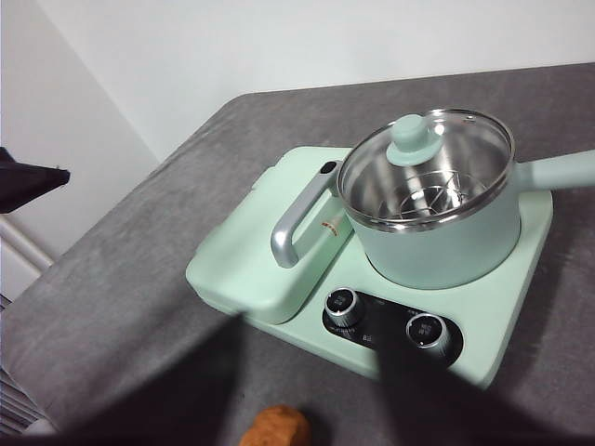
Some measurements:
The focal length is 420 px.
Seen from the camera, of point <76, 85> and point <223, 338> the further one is point <76, 85>.
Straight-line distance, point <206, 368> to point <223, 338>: 14 mm.
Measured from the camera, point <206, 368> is 87 mm away.
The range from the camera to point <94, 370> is 575 mm.
